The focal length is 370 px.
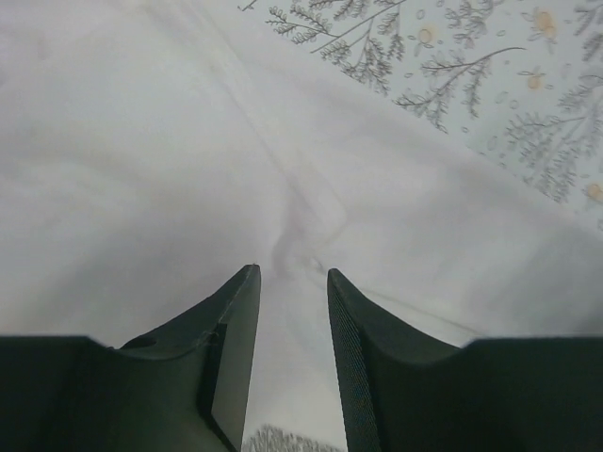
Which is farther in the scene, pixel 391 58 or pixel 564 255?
pixel 564 255

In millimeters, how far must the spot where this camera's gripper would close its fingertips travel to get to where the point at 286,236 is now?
77

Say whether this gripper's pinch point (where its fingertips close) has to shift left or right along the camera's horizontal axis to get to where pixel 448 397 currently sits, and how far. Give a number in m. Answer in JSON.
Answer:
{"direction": "right", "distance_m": 0.017}

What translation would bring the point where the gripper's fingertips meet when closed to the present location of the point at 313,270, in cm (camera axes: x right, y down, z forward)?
(1.3, 0.8, 8.2)

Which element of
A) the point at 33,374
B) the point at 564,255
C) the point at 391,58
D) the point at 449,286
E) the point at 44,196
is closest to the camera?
the point at 33,374

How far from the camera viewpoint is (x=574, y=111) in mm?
265

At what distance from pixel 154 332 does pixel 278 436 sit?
0.632ft

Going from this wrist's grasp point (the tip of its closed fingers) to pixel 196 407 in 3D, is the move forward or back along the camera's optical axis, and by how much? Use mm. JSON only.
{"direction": "back", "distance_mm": 90}

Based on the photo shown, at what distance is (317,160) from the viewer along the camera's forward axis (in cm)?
22.5

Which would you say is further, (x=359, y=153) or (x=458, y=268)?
(x=458, y=268)

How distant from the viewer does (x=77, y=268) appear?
0.201 meters

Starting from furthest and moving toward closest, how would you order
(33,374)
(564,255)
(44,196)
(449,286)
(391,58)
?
(564,255)
(449,286)
(391,58)
(44,196)
(33,374)

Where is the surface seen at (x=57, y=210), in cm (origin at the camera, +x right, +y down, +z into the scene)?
(-12.6, -1.0, 19.6)

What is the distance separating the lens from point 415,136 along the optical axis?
9.38 inches

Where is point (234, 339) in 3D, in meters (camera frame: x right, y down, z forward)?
(-0.014, 0.026, 0.087)

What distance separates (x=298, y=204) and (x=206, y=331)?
0.151 metres

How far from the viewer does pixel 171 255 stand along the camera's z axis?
0.211m

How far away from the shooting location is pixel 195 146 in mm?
208

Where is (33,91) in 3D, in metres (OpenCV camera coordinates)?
(-0.134, -0.071, 0.188)

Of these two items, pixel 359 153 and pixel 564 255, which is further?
pixel 564 255

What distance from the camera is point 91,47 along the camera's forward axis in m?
0.191

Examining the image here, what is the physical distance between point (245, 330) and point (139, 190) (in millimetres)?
132

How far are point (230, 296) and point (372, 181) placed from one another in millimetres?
153

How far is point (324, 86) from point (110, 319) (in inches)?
7.25

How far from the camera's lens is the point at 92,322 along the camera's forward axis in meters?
0.205

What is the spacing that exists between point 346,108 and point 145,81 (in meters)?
0.116

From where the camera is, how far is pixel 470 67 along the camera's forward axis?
243 millimetres
